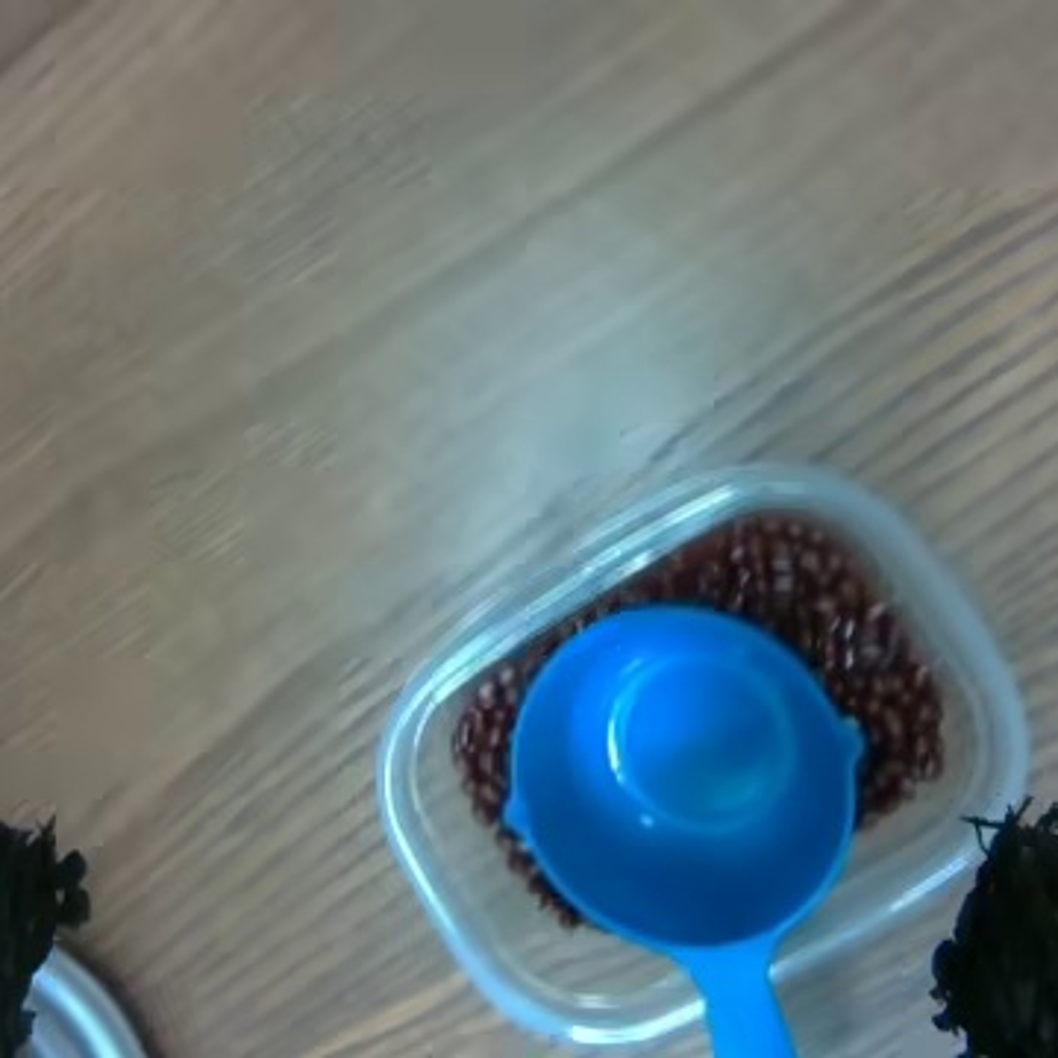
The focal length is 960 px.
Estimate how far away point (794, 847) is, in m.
0.24
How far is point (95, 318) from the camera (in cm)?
35.3
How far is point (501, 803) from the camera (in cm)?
28.4
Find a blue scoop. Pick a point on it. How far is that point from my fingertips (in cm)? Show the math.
Where the fingertips would meet: at (515, 874), depth ≈ 9.5 cm
Blue scoop: at (686, 747), depth ≈ 27.2 cm
Ahead = object depth - fingertip depth = 27.2 - 9.5 = 17.7 cm
Right of the fingertips ≈ 4.8 cm
Down from the fingertips ≈ 2.9 cm
Distance = √(ahead² + right² + down²) = √(17.7² + 4.8² + 2.9²) = 18.6 cm
